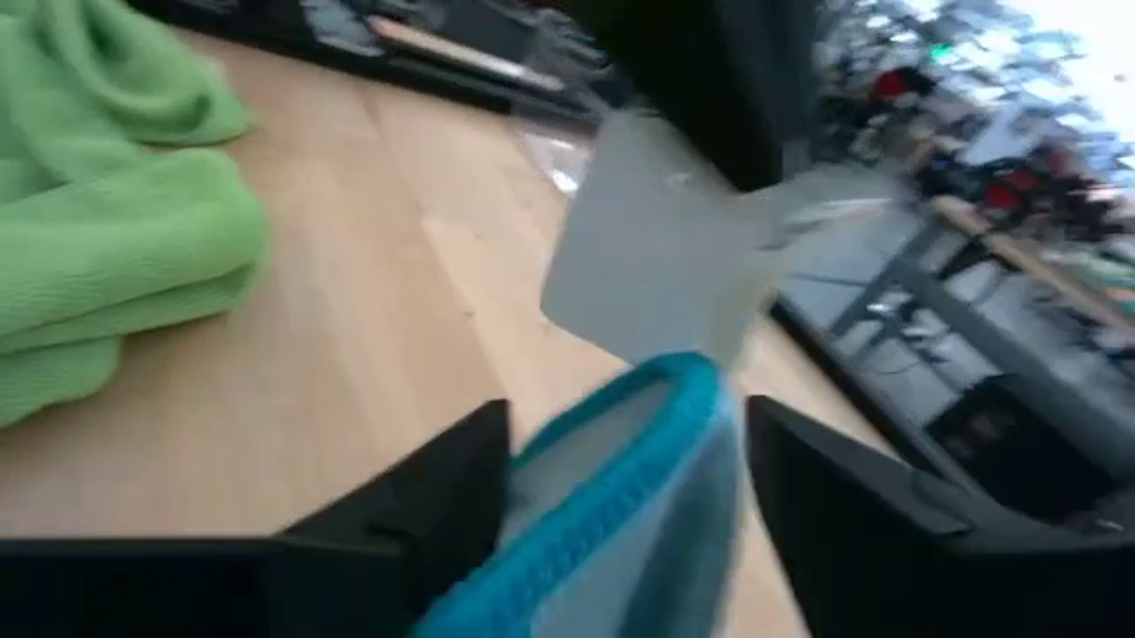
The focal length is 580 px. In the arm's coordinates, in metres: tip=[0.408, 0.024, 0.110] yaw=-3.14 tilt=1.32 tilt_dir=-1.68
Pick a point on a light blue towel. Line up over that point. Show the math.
Light blue towel: at (577, 559)
Where the gripper would land: (626, 419)
Gap right in the picture ≈ -0.016 m
Gap up in the picture ≈ -0.040 m
Picture right, in the arm's axes = (cos(yaw), sin(yaw)) = (cos(-3.14), sin(-3.14)) = (-1.000, -0.002)
Picture up, in the arm's axes = (-sin(yaw), cos(yaw)) = (0.002, -1.000)
Move = gap right × picture right + gap up × picture up = -0.016 × (-1.000, -0.002) + (-0.040) × (0.002, -1.000) = (0.016, 0.040) m
New position = tip + move = (0.408, 0.024) + (0.016, 0.040) = (0.424, 0.064) m
Distance to move = √(0.016² + 0.040²) = 0.043 m
Lined up before moving (within 0.02 m)? 0.043 ≥ 0.02, so no
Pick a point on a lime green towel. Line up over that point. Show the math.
Lime green towel: at (132, 224)
Where the gripper would land: (626, 419)
Gap right in the picture ≈ -0.153 m
Gap up in the picture ≈ 0.116 m
Picture right, in the arm's axes = (cos(yaw), sin(yaw)) = (cos(-3.14), sin(-3.14)) = (-1.000, -0.002)
Picture up, in the arm's axes = (-sin(yaw), cos(yaw)) = (0.002, -1.000)
Move = gap right × picture right + gap up × picture up = -0.153 × (-1.000, -0.002) + 0.116 × (0.002, -1.000) = (0.153, -0.116) m
New position = tip + move = (0.408, 0.024) + (0.153, -0.116) = (0.561, -0.092) m
Distance to move = √(0.153² + (-0.116)²) = 0.192 m
Lined up before moving (within 0.02 m)? 0.192 ≥ 0.02, so no
